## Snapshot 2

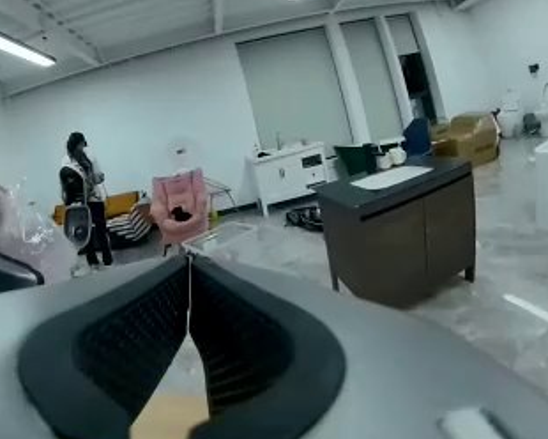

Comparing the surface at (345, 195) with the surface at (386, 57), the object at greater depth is the surface at (386, 57).
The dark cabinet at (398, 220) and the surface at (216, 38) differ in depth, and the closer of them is the dark cabinet at (398, 220).
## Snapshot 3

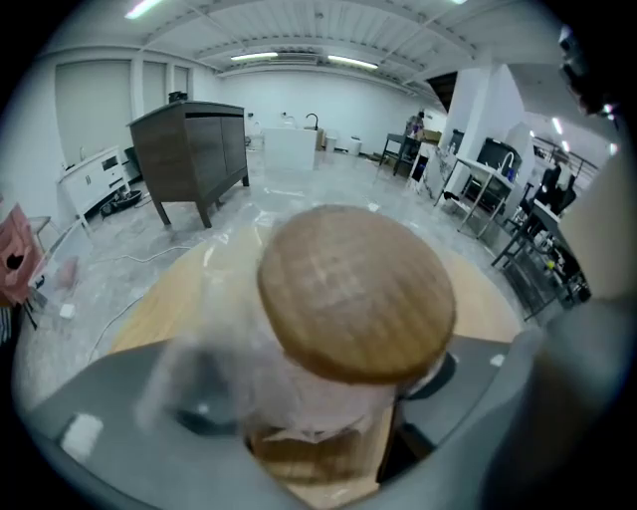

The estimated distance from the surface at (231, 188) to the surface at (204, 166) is 0.70 meters.
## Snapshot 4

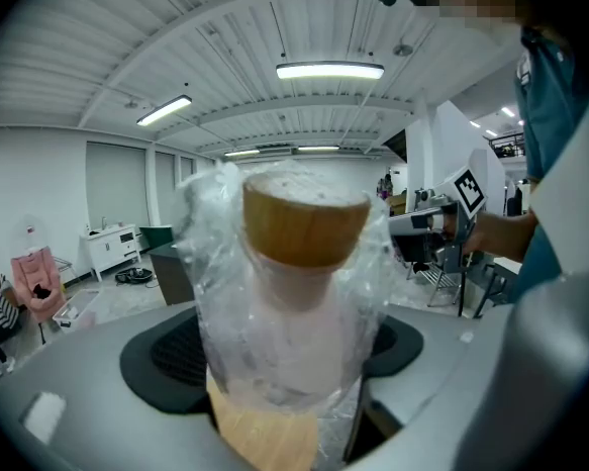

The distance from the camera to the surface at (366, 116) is 2.70 meters.
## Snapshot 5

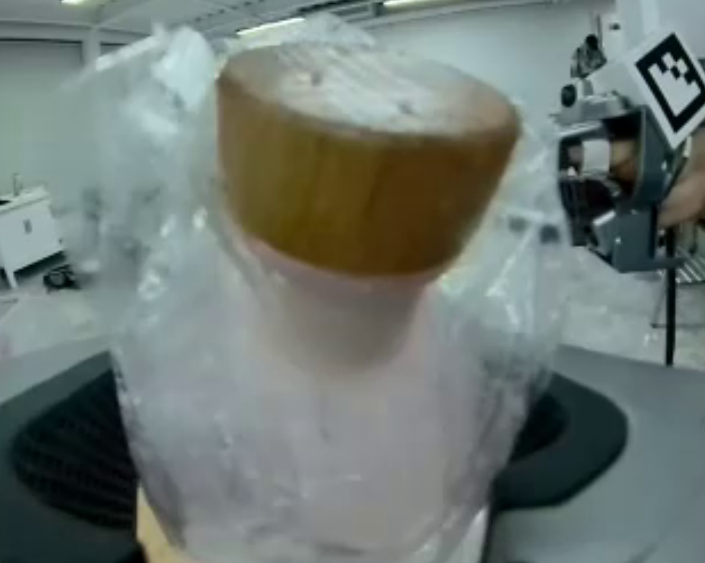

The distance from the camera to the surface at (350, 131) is 0.06 meters.
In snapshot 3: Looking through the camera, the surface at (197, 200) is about 0.73 meters away.
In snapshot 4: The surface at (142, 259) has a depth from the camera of 2.35 meters.
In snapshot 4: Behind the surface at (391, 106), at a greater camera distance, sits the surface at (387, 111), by 0.38 meters.
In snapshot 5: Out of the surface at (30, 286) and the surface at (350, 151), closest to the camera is the surface at (350, 151).
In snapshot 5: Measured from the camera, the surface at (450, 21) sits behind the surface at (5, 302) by 2.86 meters.
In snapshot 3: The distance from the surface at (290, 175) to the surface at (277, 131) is 0.71 meters.
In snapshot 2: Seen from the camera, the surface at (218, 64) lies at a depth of 3.37 meters.
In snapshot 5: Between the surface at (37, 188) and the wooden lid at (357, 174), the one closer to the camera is the wooden lid at (357, 174).
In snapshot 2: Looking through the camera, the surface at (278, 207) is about 3.85 meters away.
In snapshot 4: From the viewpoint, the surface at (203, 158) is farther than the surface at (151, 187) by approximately 1.90 meters.
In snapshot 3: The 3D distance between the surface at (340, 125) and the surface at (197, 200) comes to 5.41 meters.
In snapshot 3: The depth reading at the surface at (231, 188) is 1.35 meters.
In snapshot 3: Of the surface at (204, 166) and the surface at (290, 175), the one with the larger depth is the surface at (290, 175).
